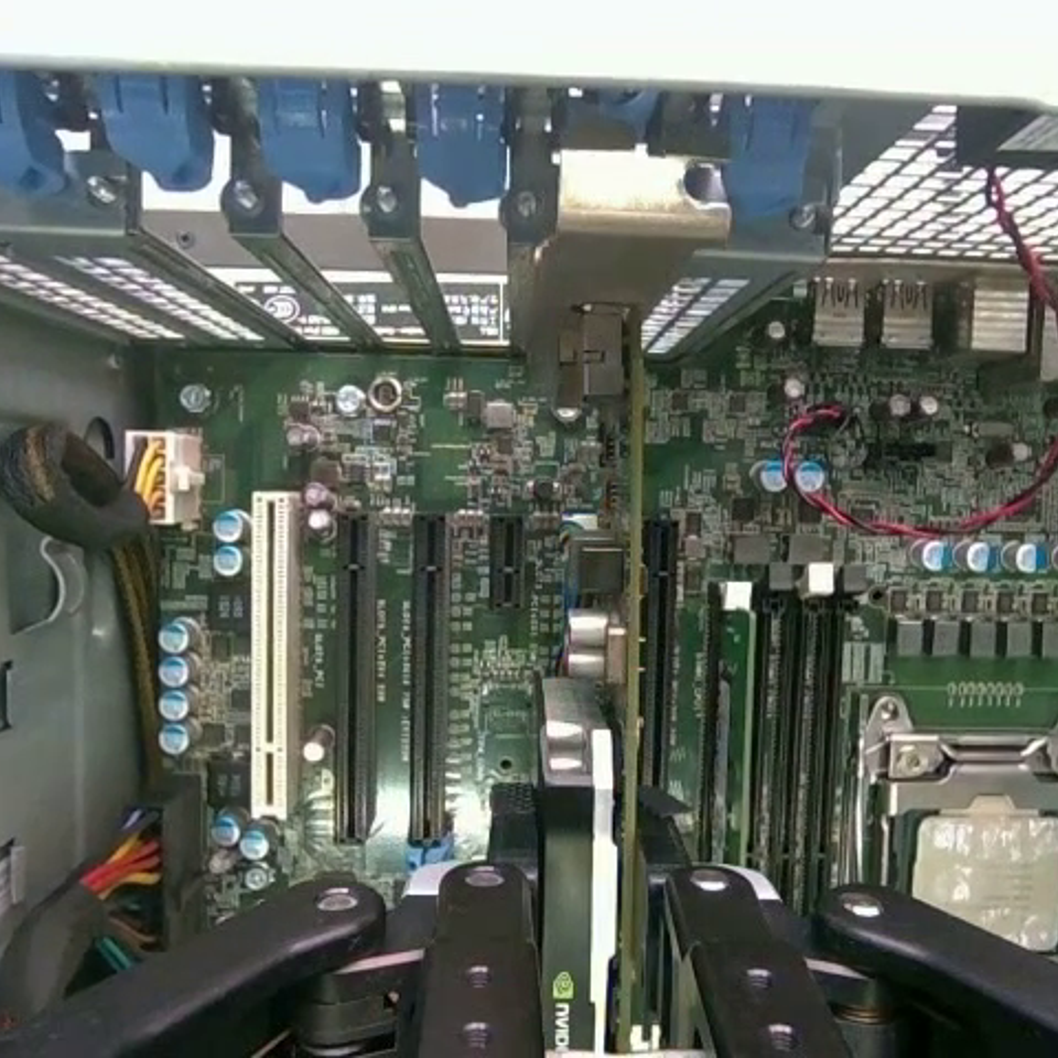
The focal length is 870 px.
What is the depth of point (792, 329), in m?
0.234
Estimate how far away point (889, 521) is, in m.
0.240
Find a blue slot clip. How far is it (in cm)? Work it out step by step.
Position in the image: (311, 135)
Edges: (260, 143), (355, 135)
Span in the image = sqrt((355 - 260)**2 + (143 - 135)**2) = 95 px
Physical span ~ 1.2 cm
Depth = focal length * physical span / span in the image = 870 * 1.2 / 95 = 11.0 cm
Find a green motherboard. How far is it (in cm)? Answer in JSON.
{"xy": [499, 441], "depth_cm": 23.7}
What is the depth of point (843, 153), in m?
0.137
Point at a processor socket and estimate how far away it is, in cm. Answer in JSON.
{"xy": [984, 840], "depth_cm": 23.9}
